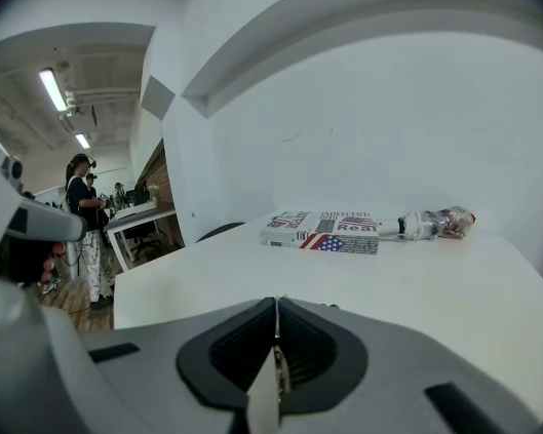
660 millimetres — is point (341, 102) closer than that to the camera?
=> Yep.
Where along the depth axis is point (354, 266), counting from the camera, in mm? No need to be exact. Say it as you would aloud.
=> Two hundred forty-one millimetres.
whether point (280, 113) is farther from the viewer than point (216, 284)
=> Yep.
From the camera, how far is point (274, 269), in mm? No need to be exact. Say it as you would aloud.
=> Two hundred sixty-nine millimetres.
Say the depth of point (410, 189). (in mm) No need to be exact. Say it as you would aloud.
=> Three hundred thirty-eight millimetres.
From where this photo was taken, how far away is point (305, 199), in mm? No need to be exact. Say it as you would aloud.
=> Five hundred seventy-four millimetres.
